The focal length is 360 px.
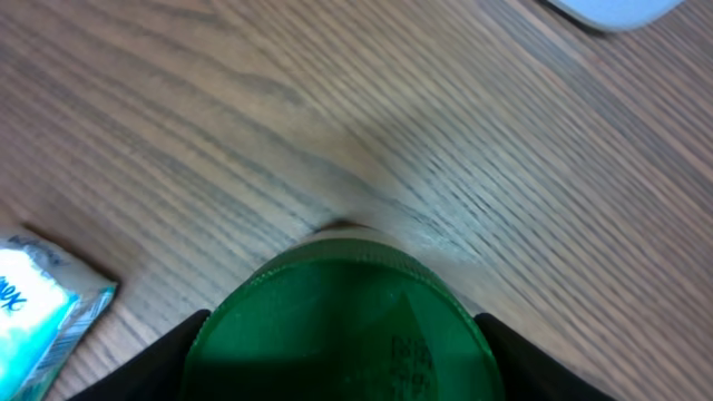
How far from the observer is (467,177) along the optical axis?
154 millimetres

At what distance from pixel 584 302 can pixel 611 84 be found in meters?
0.09

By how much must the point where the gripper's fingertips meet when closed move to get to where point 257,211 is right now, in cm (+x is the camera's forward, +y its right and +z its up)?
(6.1, -4.1, 3.0)

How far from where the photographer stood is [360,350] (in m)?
0.07

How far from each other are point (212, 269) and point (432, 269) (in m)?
0.10

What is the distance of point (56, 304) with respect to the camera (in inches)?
5.10

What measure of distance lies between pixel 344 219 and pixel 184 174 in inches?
2.86

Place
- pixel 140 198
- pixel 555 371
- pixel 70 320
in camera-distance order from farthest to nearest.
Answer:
pixel 140 198
pixel 70 320
pixel 555 371

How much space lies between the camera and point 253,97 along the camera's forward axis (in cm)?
15.7

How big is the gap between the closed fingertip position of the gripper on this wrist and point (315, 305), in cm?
2.8

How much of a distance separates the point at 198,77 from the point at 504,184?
0.14 metres

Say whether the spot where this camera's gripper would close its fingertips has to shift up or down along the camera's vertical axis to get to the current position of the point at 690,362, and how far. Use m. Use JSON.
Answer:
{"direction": "down", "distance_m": 0.034}

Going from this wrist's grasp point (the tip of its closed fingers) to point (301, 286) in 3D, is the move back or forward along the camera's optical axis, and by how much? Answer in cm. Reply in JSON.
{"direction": "back", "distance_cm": 2.3}

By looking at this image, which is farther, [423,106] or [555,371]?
[423,106]

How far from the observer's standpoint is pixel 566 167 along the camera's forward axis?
0.15 meters

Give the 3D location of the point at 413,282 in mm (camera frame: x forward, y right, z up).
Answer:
(72, 12, -17)

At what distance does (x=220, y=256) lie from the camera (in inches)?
6.13

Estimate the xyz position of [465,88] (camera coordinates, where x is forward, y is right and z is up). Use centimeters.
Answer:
(15.5, 4.8, 4.8)

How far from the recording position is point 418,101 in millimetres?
155

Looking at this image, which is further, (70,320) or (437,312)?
(70,320)

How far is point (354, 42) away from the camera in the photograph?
0.16 m

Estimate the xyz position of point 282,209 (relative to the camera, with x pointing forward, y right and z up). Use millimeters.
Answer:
(156, -30, -5)

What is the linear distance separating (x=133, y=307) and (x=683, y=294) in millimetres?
236

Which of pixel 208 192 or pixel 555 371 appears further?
pixel 208 192

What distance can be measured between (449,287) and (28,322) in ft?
0.52

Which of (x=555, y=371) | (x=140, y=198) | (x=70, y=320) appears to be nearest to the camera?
(x=555, y=371)

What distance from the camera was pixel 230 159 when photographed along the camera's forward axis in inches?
6.16
